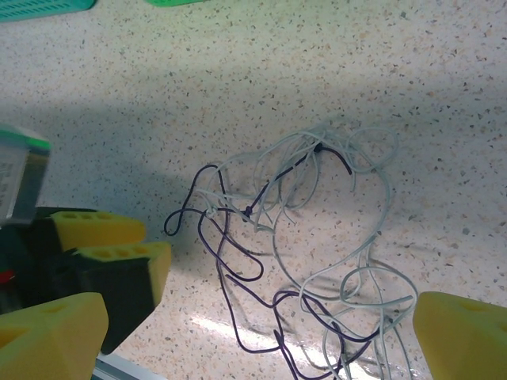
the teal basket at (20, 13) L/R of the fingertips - left
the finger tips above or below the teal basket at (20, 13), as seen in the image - below
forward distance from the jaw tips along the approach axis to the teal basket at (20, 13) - 34.0 centimetres
